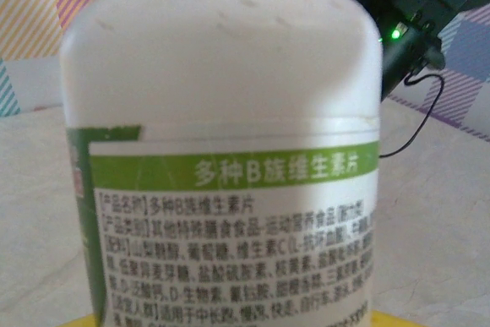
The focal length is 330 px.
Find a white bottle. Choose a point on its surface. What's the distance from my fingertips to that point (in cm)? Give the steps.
Where the fingertips would meet: pixel (239, 319), depth ≈ 9.3 cm
White bottle: pixel (221, 108), depth ≈ 4.4 cm
Forward = object depth − fingertip depth = 4.4 − 9.3 = -4.9 cm
Right of the fingertips ≈ -0.3 cm
Down from the fingertips ≈ -4.6 cm
Straight-line distance = √(forward² + right² + down²) = √((-4.9)² + (-0.3)² + (-4.6)²) = 6.7 cm
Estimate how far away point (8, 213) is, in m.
0.35
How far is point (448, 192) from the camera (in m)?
0.46
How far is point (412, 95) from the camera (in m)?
0.73
